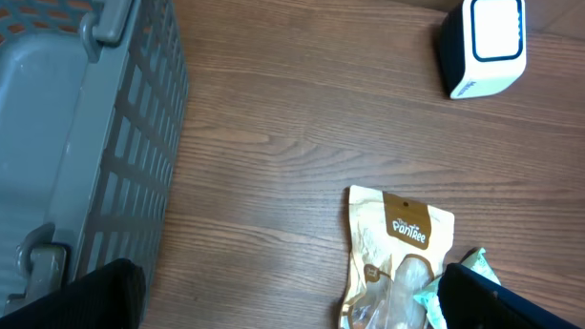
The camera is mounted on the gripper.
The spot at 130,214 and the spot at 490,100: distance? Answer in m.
0.505 m
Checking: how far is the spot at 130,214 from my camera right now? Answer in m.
0.222 m
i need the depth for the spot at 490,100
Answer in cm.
47.2 cm
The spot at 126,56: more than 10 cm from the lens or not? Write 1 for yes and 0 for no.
1
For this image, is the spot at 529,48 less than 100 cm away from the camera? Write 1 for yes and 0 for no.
1
